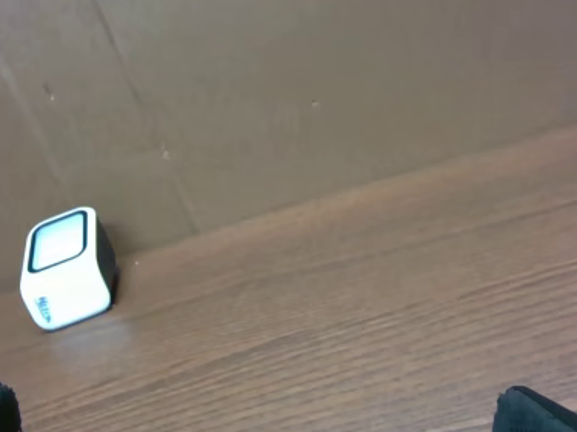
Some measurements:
Taking depth into account, the surface at [242, 205] and the surface at [530, 106] are fourteen inches apart.
The range from the camera to the surface at [465, 412] is twelve inches.
Along the camera's viewing axis, the surface at [425, 99] is twenty-three inches out.
